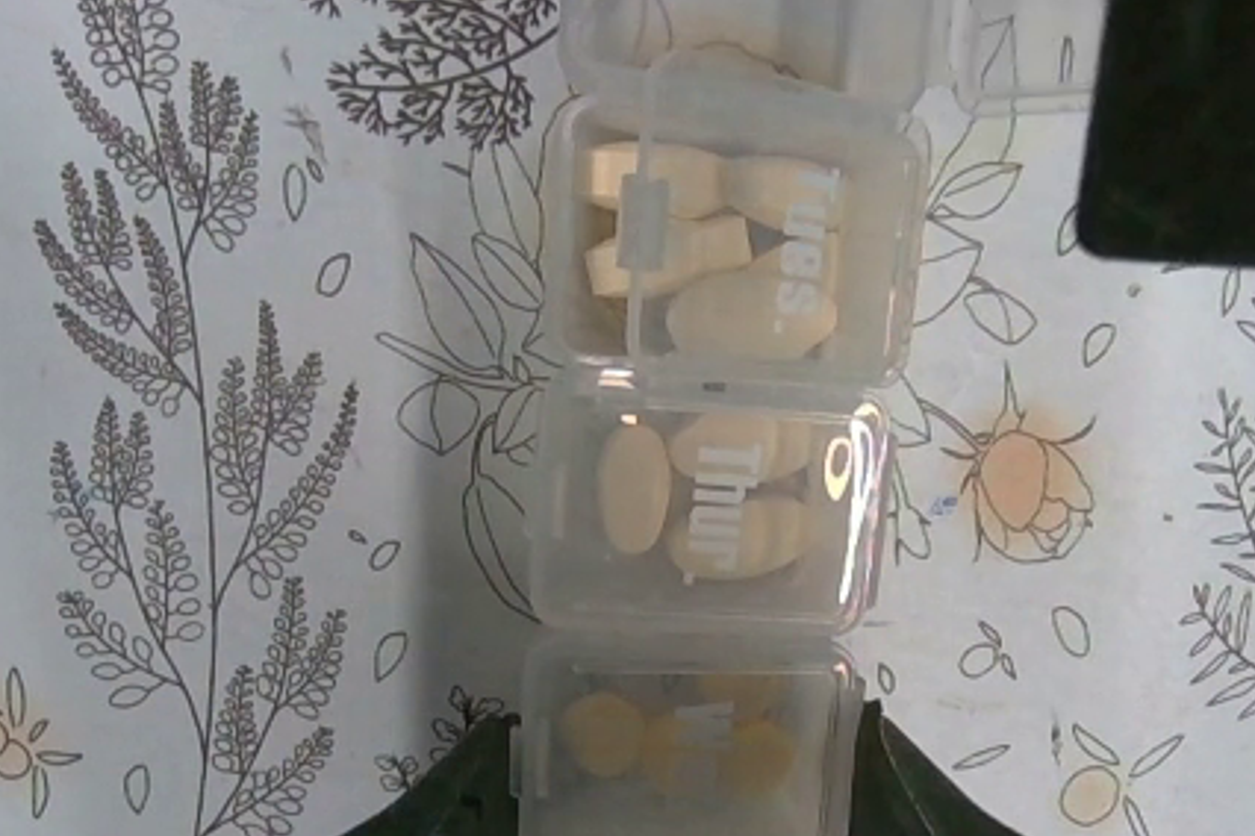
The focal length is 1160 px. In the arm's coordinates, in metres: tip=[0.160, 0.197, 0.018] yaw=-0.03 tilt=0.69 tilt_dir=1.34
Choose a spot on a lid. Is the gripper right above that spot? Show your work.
Lid: pixel (682, 755)
Spot straight below the gripper: (688, 741)
Gap right in the picture ≈ -0.003 m
Gap up in the picture ≈ 0.002 m
Picture right, in the arm's axes = (cos(yaw), sin(yaw)) = (cos(-0.03), sin(-0.03)) = (1.000, -0.030)
Picture up, in the arm's axes = (-sin(yaw), cos(yaw)) = (0.030, 1.000)
Move = gap right · picture right + gap up · picture up = -0.003 · (1.000, -0.030) + 0.002 · (0.030, 1.000) = (-0.003, 0.002) m
Target = tip + move = (0.160, 0.197) + (-0.003, 0.002) = (0.157, 0.199) m
Distance to move = √((-0.003)² + 0.002²) = 0.004 m
Lined up (within 0.02 m)? 0.004 < 0.02, so yes
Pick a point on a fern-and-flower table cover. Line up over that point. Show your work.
Fern-and-flower table cover: pixel (151, 169)
Spot straight below the gripper: (688, 741)
Gap right in the picture ≈ -0.062 m
Gap up in the picture ≈ 0.069 m
Picture right, in the arm's axes = (cos(yaw), sin(yaw)) = (cos(-0.03), sin(-0.03)) = (1.000, -0.030)
Picture up, in the arm's axes = (-sin(yaw), cos(yaw)) = (0.030, 1.000)
Move = gap right · picture right + gap up · picture up = -0.062 · (1.000, -0.030) + 0.069 · (0.030, 1.000) = (-0.060, 0.071) m
Target = tip + move = (0.160, 0.197) + (-0.060, 0.071) = (0.100, 0.268) m
Distance to move = √((-0.060)² + 0.071²) = 0.093 m
Lined up to begin with (within 0.02 m)? 0.093 ≥ 0.02, so no
